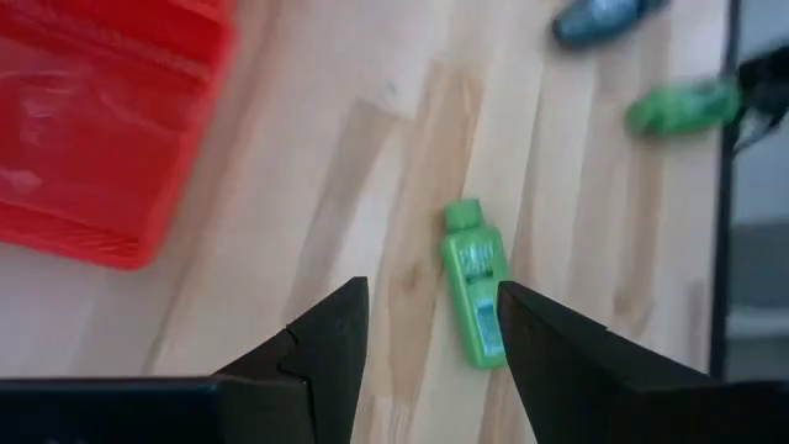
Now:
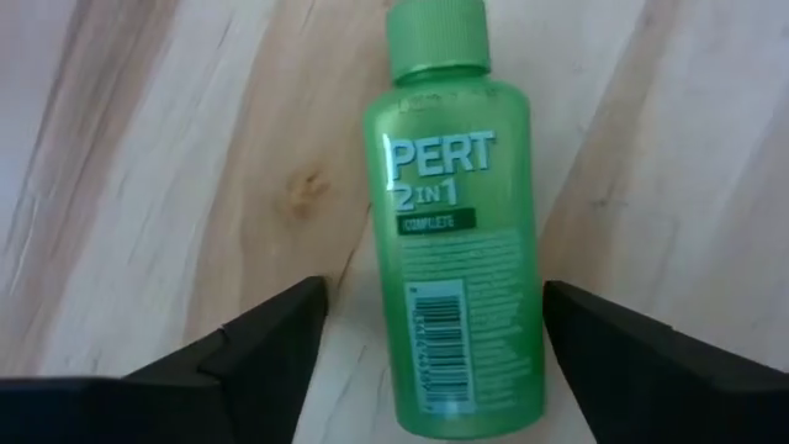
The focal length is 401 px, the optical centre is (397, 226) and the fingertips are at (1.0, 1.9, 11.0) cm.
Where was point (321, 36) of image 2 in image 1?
[413, 211]
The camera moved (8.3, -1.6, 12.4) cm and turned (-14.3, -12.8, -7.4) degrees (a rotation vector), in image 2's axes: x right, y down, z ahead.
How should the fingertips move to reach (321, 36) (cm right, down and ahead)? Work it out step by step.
Match in image 1: (413, 211)
Lens distortion: small
Without the rotation = (413, 211) rotated by (14.3, 12.8, 7.4) degrees = (517, 114)
Disparity in x = 517 - 321 = 196 px
Pixels from centre = 517 - 397 = 120 px
Depth = (focal length · move right - pixels from centre · move ahead) / disparity = (401 · 8.3 - 120 · 12.4) / 196 = (3328.3 - 1488) / 196 = 1840.3 / 196 = 9.4 cm
Right of the camera = (x - centre x) · depth / focal length = (321 - 397) · 9.4 / 401 = -1.8 cm
Down from the camera = (y - centre y) · depth / focal length = (36 - 226) · 9.4 / 401 = -4.5 cm
Offset = (right, down, depth) - fingertips = (-1.8, -4.5, 9.4) - (1.0, 1.9, 11.0) = (-2.8, -6.4, -1.6) cm
Between the fingers? no
